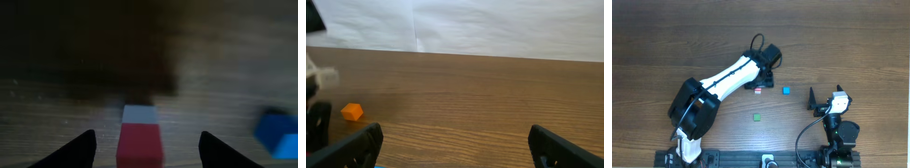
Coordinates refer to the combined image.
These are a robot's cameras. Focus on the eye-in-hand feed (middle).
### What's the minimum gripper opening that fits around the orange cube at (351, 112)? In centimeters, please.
4.4 cm.

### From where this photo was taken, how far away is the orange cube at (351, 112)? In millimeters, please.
319 mm.

